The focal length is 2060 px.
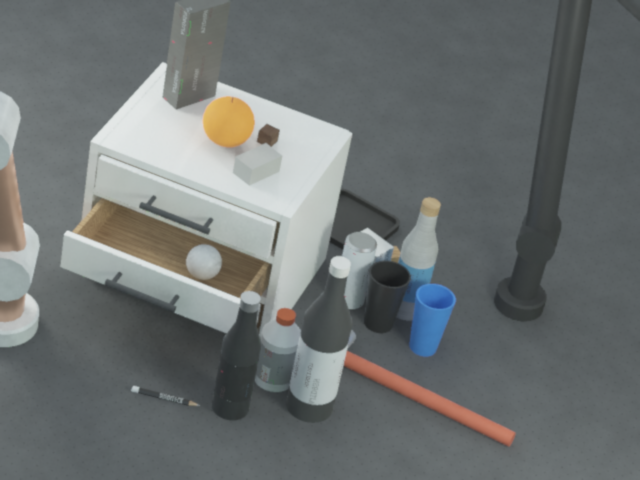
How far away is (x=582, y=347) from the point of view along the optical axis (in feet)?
11.556

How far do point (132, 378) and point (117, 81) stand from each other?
0.814m

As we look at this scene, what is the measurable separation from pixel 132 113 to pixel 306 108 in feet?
2.083

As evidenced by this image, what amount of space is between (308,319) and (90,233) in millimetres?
424

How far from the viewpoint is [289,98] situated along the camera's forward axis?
12.968ft

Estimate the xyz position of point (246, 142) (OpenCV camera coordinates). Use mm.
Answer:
(-120, -159, 3357)

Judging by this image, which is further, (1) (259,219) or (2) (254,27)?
(2) (254,27)

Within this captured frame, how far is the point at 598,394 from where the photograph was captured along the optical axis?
3.435 meters

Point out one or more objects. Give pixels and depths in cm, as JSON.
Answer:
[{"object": "cup", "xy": [430, 318], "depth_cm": 337.6}, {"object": "cube", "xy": [268, 135], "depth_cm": 334.1}]

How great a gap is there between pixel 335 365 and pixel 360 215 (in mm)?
554

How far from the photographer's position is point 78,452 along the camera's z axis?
3139mm

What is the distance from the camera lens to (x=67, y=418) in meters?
3.191

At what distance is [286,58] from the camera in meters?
4.057

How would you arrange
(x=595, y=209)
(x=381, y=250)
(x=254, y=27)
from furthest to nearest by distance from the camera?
(x=254, y=27) > (x=595, y=209) > (x=381, y=250)

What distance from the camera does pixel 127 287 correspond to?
323.4 centimetres

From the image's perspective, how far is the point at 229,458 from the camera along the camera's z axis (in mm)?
3181

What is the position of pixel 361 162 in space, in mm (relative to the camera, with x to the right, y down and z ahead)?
(77, -144, 3831)

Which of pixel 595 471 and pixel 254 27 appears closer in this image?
pixel 595 471
